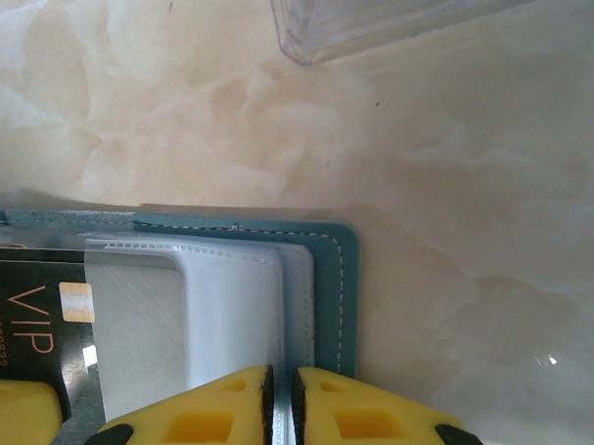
1. Tell me the sideways distance I'd have to cover to line up with the dark grey VIP card.
Something like 6.7 cm to the left.
2. From the fingertips, how far forward (along the gripper axis) is the dark grey VIP card?
1.0 cm from the fingertips.
3. wrist view, how much up or down to line the jaws with the dark grey VIP card?
Target offset 0.4 cm up.
